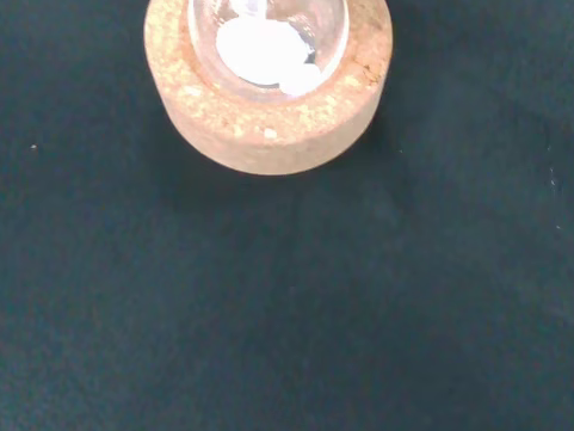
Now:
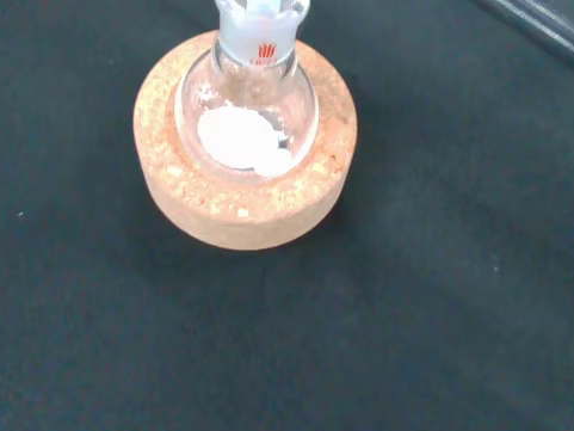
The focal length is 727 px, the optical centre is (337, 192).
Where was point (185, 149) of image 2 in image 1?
[203, 67]
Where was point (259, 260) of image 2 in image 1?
[292, 185]
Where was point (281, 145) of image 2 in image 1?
[308, 58]
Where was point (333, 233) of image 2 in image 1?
[370, 152]
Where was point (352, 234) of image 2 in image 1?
[391, 152]
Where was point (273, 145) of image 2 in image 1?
[302, 57]
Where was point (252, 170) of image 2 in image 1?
[277, 86]
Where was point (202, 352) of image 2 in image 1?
[236, 285]
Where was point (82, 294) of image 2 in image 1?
[106, 228]
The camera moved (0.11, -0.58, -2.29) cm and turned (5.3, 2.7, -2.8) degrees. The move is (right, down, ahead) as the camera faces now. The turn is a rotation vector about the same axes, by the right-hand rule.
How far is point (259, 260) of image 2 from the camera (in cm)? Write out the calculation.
In image 1: (292, 185)
Lens distortion: small
Corrected for the turn = (292, 185) rotated by (-5.3, -2.7, 2.8) degrees = (256, 249)
Disparity in y = 249 - 260 = -11 px
Pixels from centre = 249 - 192 = 57 px
Depth = (focal length * move down - pixels from centre * move ahead) / disparity = (727 * (-0.58) - 57 * (-2.29)) / (-11) = (-421.66 - (-130.53)) / (-11) = -291.13 / (-11) = 26.5 cm
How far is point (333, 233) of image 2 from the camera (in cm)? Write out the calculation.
In image 1: (370, 152)
Lens distortion: small
Corrected for the turn = (370, 152) rotated by (-5.3, -2.7, 2.8) degrees = (336, 220)
Disparity in y = 220 - 233 = -13 px
Pixels from centre = 220 - 192 = 28 px
Depth = (focal length * move down - pixels from centre * move ahead) / disparity = (727 * (-0.58) - 28 * (-2.29)) / (-13) = (-421.66 - (-64.12)) / (-13) = -357.54 / (-13) = 27.5 cm
